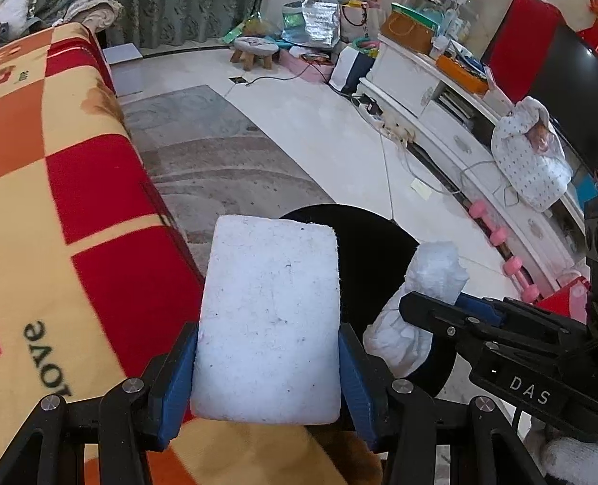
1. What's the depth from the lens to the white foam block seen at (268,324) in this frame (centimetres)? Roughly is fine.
From the viewpoint of this photo, the white foam block seen at (268,324) is 11 centimetres away.
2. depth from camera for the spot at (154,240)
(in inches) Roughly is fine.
From the lens, the spot at (154,240) is about 7 inches away.
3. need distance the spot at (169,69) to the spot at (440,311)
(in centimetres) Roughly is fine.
From the spot at (169,69) to the spot at (440,311) it is 176 centimetres.
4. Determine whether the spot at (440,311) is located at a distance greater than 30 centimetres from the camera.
no
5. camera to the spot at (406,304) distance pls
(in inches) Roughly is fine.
In this image, the depth of the spot at (406,304) is roughly 6 inches.
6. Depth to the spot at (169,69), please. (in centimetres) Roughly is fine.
In this image, the depth of the spot at (169,69) is roughly 134 centimetres.
